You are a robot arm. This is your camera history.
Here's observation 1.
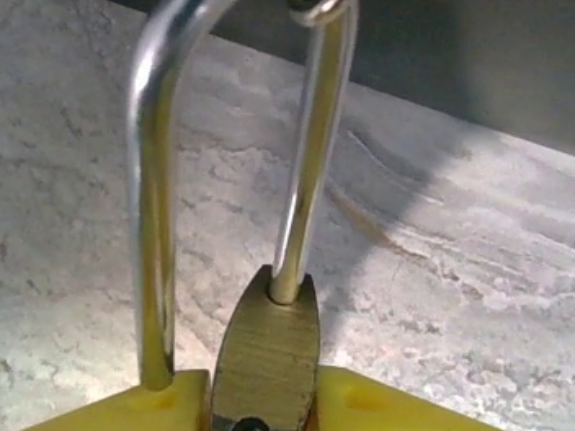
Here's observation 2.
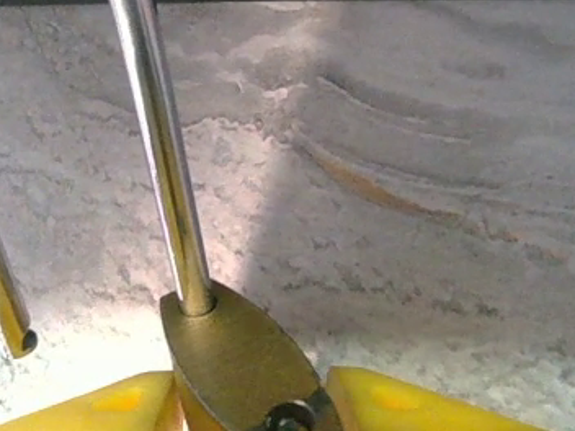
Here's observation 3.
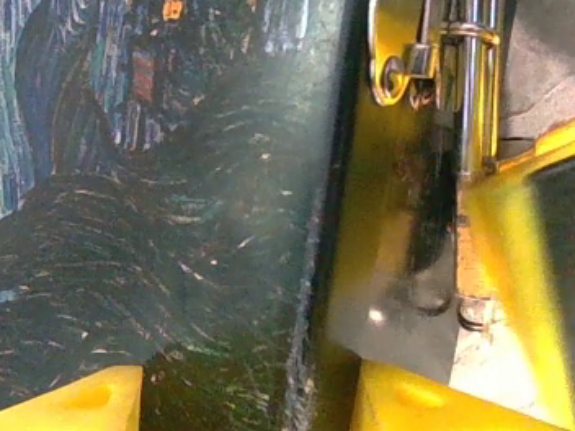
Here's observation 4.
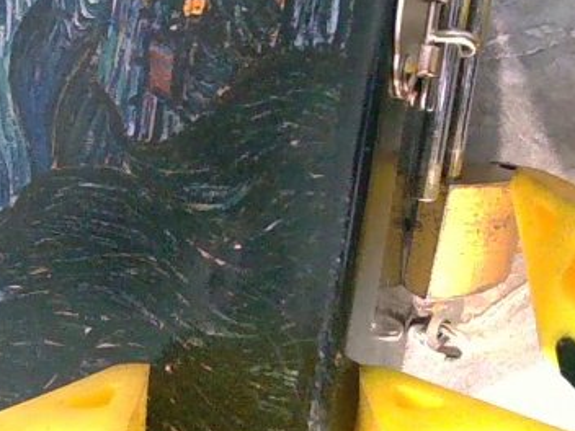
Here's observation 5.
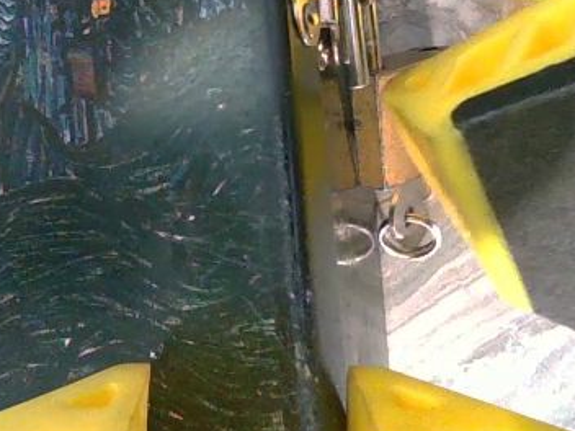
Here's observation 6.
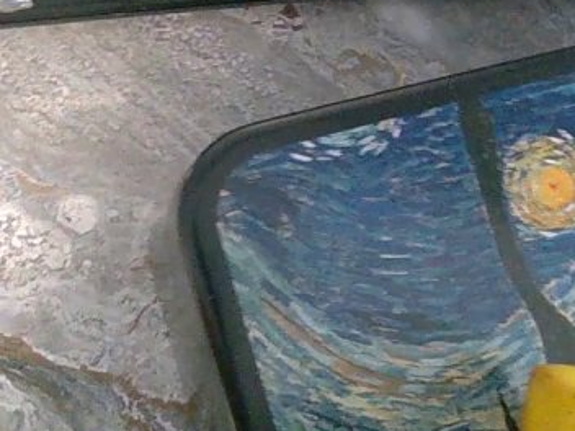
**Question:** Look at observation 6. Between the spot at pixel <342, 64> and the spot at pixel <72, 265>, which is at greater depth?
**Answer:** The spot at pixel <342, 64>

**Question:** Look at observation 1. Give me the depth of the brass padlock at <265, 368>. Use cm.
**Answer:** About 8.3 centimetres

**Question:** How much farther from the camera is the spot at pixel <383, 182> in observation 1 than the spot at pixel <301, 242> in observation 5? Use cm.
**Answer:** 3.8 centimetres

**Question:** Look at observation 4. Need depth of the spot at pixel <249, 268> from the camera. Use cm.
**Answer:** About 8.3 centimetres

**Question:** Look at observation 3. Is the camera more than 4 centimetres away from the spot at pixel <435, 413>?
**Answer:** Yep

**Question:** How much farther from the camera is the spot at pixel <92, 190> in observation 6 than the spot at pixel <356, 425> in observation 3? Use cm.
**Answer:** 7.7 centimetres

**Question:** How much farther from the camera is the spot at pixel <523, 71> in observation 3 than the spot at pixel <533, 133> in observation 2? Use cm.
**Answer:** 4.6 centimetres

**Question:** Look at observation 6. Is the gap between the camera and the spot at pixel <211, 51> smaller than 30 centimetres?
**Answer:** Yep

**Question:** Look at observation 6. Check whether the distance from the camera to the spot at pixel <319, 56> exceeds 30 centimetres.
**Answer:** Nope

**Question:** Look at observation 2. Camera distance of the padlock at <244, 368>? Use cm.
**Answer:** About 8.1 centimetres

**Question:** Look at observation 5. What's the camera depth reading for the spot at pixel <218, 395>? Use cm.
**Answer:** About 8.8 centimetres

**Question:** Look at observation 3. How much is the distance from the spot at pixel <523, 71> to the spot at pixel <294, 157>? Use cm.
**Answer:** About 9.0 centimetres

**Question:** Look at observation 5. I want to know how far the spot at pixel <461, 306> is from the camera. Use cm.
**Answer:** About 16.1 centimetres

